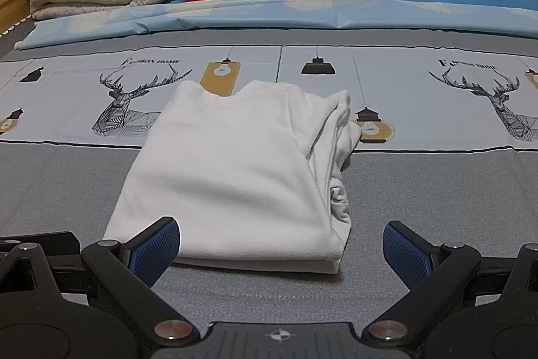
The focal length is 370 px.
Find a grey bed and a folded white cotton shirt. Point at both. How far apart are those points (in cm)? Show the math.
Grey bed: at (504, 201), depth ≈ 35.3 cm
Folded white cotton shirt: at (237, 172), depth ≈ 34.6 cm
Difference across the image ≈ 29.6 cm
Depth difference = 35.3 - 34.6 = 0.7 cm
Total distance = √(difference across the image² + depth difference²) = √(29.6² + 0.7²) = 29.6 cm
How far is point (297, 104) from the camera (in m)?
0.432
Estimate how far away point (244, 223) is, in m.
0.313
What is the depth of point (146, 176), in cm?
35.5
